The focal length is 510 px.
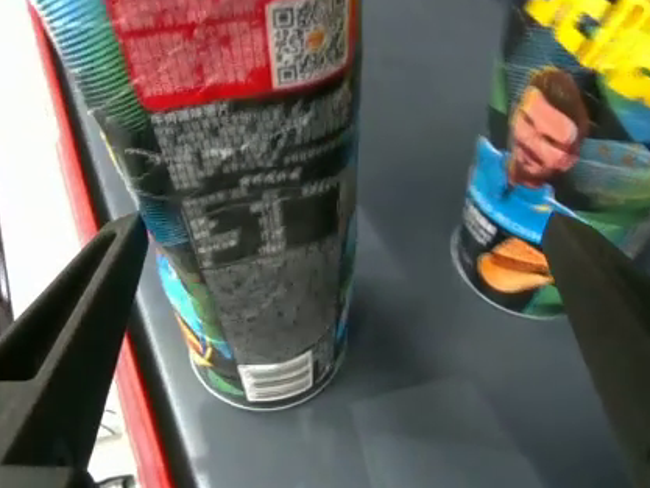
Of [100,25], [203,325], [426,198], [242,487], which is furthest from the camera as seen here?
[426,198]

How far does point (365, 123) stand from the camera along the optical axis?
11.48 inches

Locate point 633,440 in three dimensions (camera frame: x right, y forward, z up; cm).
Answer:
(5.4, 9.0, -3.4)

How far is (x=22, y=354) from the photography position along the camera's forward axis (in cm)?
8.3

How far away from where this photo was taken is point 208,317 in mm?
146

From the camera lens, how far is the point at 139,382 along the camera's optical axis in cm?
21.3

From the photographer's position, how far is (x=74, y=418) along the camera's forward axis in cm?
8.3

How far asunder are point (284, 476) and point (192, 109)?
0.149m

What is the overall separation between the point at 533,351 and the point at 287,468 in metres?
0.109

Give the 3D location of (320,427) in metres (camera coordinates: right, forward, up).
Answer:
(-0.002, 0.200, -0.072)

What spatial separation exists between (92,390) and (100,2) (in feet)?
0.219

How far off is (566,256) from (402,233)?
13.5cm

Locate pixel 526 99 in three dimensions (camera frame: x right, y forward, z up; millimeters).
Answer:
(60, 155, 43)

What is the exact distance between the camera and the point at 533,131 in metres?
0.158

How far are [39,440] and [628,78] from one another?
0.144m

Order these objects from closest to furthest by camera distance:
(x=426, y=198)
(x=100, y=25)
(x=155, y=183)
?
1. (x=100, y=25)
2. (x=155, y=183)
3. (x=426, y=198)

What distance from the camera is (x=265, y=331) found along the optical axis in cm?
15.0

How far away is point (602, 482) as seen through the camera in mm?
183

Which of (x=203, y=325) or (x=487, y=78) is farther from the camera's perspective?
(x=487, y=78)

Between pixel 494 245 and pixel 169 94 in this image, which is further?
pixel 494 245

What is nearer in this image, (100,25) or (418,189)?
(100,25)

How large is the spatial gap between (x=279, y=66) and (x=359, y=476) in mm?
155

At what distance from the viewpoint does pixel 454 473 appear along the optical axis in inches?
7.38
